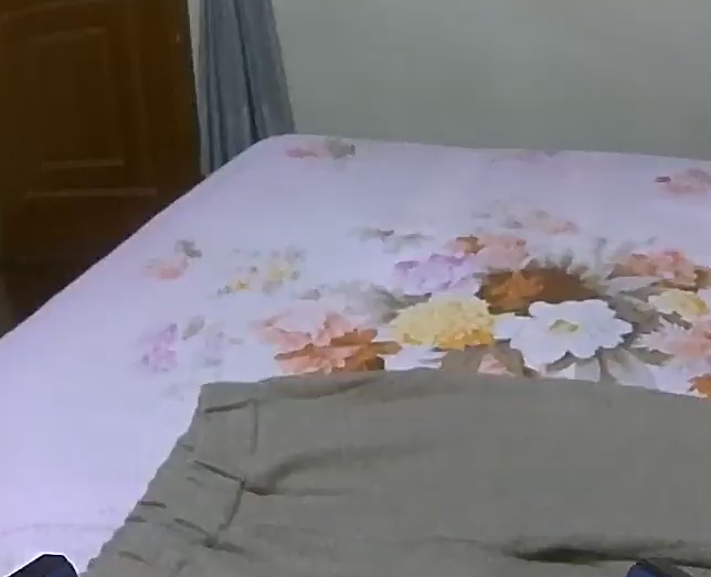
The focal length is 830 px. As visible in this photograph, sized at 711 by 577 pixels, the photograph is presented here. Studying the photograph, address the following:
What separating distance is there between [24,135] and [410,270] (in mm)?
1948

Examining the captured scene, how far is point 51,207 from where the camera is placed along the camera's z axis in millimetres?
2537

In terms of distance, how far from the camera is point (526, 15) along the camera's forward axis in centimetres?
197.7

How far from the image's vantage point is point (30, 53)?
7.727ft

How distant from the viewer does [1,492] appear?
1.930ft

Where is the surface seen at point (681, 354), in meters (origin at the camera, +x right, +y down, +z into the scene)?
(0.304, 0.057, 0.728)

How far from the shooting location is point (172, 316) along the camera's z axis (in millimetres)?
861

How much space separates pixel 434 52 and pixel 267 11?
1.457 ft

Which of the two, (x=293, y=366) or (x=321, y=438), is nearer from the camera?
(x=321, y=438)

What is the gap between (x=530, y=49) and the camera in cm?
200.0

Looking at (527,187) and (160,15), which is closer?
(527,187)

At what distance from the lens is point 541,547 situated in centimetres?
49.3

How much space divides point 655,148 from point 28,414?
173.2 centimetres

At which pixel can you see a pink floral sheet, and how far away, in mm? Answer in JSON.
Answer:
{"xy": [520, 266], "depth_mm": 939}

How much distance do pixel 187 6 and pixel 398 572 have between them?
200.1 centimetres

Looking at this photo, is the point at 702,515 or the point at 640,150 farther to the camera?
the point at 640,150

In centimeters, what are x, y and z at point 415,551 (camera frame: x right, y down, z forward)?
(3.8, 16.4, 50.1)

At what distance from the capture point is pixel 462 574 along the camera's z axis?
481 millimetres
